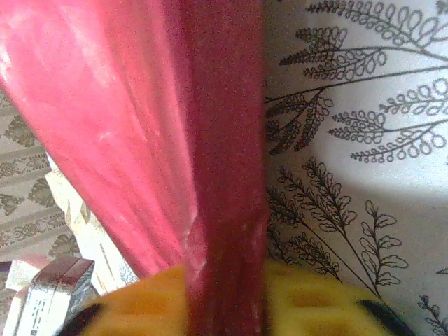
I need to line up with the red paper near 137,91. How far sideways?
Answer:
For the red paper near 137,91: 2.5 cm left.
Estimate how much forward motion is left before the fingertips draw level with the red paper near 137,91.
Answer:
Around 0.7 cm to go.
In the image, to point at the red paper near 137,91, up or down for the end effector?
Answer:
Up, as the camera sees it.
